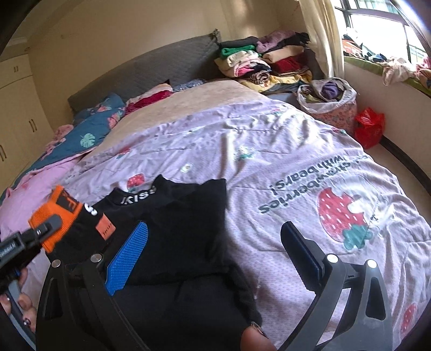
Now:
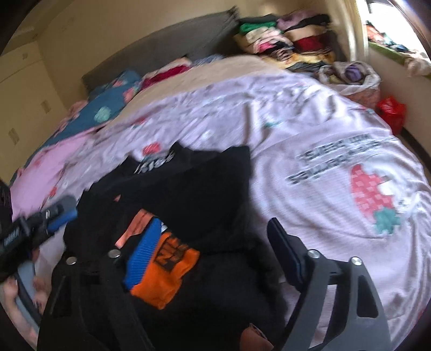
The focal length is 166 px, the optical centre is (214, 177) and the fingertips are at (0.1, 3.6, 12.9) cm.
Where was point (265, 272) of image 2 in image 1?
[239, 291]
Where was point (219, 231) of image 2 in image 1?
[198, 259]
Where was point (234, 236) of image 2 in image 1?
[212, 262]
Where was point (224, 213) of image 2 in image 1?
[202, 242]
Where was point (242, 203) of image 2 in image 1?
[217, 233]
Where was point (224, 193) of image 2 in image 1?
[202, 224]
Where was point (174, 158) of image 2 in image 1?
[157, 192]
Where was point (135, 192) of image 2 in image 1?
[123, 223]
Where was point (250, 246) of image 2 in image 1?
[226, 269]
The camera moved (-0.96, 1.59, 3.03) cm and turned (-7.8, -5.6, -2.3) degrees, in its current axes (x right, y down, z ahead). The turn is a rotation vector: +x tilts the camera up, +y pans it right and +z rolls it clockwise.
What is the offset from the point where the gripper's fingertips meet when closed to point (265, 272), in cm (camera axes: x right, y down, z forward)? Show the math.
In image 1: (239, 291)
Lens distortion: too large to triangulate
Depth ≈ 13.7 cm
Right of the camera ≈ 5.0 cm
Down from the camera ≈ 9.3 cm
From the fingertips = (right, down, depth) - fingertips = (5.0, 9.3, 13.7) - (0.1, 3.6, 12.9) = (4.9, 5.7, 0.8) cm
Would the fingertips close on that exact spot? no
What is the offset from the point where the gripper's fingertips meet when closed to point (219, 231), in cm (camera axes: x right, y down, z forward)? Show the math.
In image 1: (198, 259)
Lens distortion: small
Without the rotation = (198, 259) rotated by (7.8, 5.6, 2.3) degrees = (212, 232)
Disparity in x = 212 - 219 = -7 px, too small to triangulate
Depth ≈ 18.4 cm
Right of the camera ≈ 0.6 cm
Down from the camera ≈ 6.3 cm
From the fingertips = (right, down, depth) - fingertips = (0.6, 6.3, 18.4) - (0.1, 3.6, 12.9) = (0.5, 2.7, 5.5) cm
Would the fingertips close on that exact spot? no
